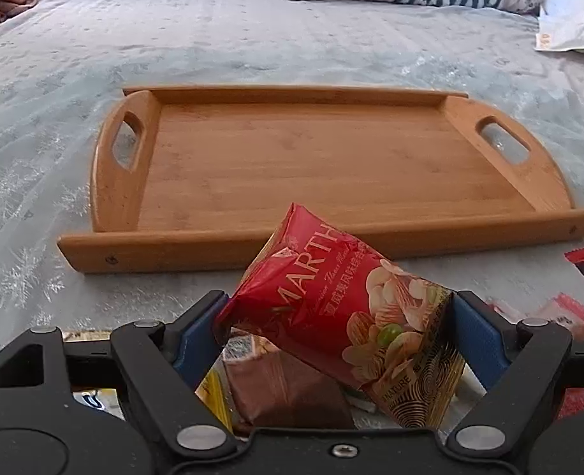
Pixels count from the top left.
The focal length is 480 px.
(1) the depth at the wooden tray at 322,159?
A) 188 mm
B) 391 mm
Solution: B
(2) Could you estimate how far the red nut packet at 347,325 is from the camera?
A) 249 mm
B) 134 mm
Solution: B
(3) More than 400 mm between the camera and the snacks at 277,389?
A) Yes
B) No
Solution: B
(4) Measure the straight-line distance from the snacks at 277,389 to the wooden tray at 322,159.
A) 441 mm
B) 231 mm
Solution: B
(5) From where this photo was taken, how far away is the spot at 312,144?
A) 413 mm
B) 229 mm
Solution: A
